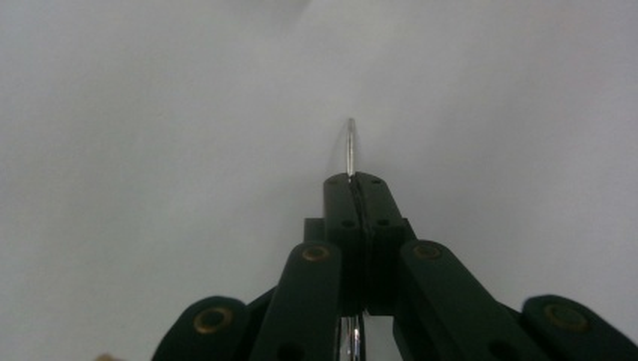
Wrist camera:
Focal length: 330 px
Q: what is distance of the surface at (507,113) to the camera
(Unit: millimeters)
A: 124 millimeters
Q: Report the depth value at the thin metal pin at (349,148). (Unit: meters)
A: 0.121 meters
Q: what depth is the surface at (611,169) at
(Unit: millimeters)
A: 125 millimeters
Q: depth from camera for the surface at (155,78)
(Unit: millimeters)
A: 119 millimeters
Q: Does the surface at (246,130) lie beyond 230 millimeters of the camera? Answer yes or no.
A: No
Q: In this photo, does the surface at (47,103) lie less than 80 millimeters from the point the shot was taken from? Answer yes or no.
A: No
